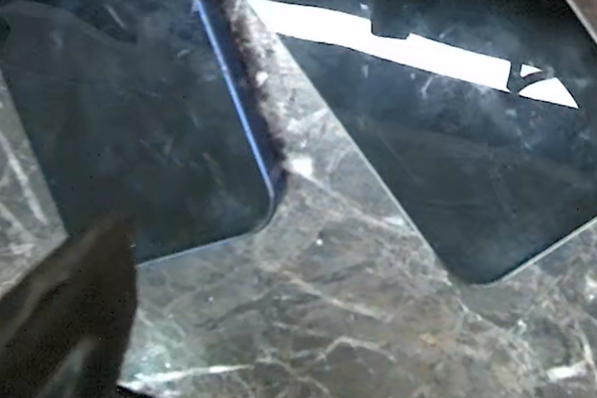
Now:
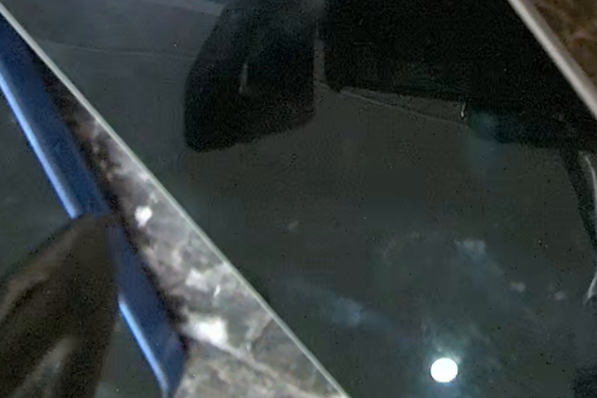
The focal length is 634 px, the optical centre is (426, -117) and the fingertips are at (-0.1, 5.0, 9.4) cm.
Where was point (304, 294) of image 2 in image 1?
[371, 125]
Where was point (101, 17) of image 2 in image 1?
out of view
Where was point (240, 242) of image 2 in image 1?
[331, 86]
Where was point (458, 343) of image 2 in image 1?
[474, 159]
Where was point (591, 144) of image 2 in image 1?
[562, 20]
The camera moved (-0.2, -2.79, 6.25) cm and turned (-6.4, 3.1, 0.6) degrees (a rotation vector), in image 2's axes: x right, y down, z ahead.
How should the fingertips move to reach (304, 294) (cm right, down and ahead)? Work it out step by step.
Match in image 1: (371, 125)
Lens distortion: small
With the camera's turn undone = (371, 125) rotated by (6.4, -3.1, -0.6) degrees = (341, 49)
Disparity in y = 49 − 294 = -245 px
Pixels from centre = 49 − (-117) = 166 px
Depth = (focal length × move down − pixels from centre × move ahead) / disparity = (634 × (-2.79) − 166 × 6.25) / (-245) = (-1768.86 − 1037.5) / (-245) = -2806.36 / (-245) = 11.5 cm
Right of the camera ≈ -2.2 cm
Down from the camera ≈ 7.0 cm
From the fingertips = (right, down, depth) − fingertips = (-2.2, 7.0, 11.5) − (-0.1, 5.0, 9.4) = (-2.1, 2.0, 2.1) cm
If I closed now, would that point be between the fingertips? no
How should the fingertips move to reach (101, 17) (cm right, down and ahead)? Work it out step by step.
Match in image 1: out of view, so can't triangulate
Depth ≈ 10.6 cm
Right of the camera ≈ -5.5 cm
Down from the camera ≈ 2.1 cm
From the fingertips = (right, down, depth) − fingertips = (-5.5, 2.1, 10.6) − (-0.1, 5.0, 9.4) = (-5.4, -2.9, 1.2) cm
If I closed now, would that point be between the fingertips? no
